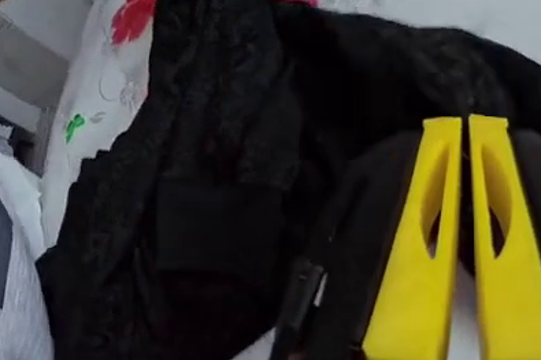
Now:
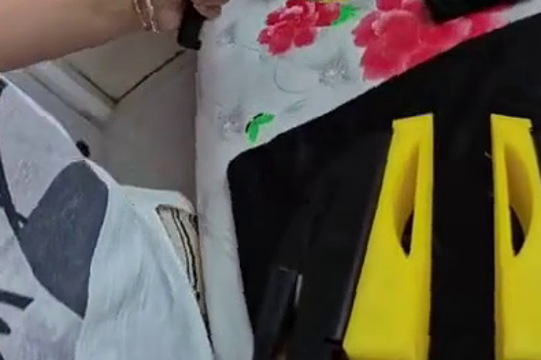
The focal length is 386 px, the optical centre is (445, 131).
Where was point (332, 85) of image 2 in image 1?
[124, 100]
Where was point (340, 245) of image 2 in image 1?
on the gripper
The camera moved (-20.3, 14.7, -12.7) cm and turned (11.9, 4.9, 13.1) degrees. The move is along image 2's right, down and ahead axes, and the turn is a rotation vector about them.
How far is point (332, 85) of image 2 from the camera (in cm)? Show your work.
Match in image 1: (124, 100)
Lens distortion: too large to triangulate
Depth ≈ 38.3 cm
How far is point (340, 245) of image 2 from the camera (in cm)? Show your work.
Match in image 1: it moves with the camera, so can't triangulate
Depth ≈ 7.7 cm
